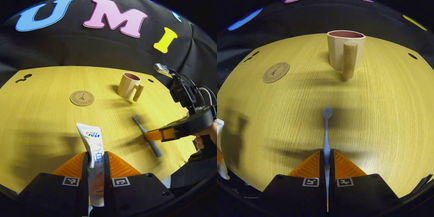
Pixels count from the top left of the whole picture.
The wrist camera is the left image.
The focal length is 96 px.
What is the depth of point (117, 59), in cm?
54.8
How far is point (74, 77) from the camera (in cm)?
46.2
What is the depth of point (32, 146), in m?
0.183
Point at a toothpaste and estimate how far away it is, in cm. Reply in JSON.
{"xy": [92, 142], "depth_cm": 13.4}
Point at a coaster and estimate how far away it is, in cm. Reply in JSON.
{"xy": [82, 98], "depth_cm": 34.5}
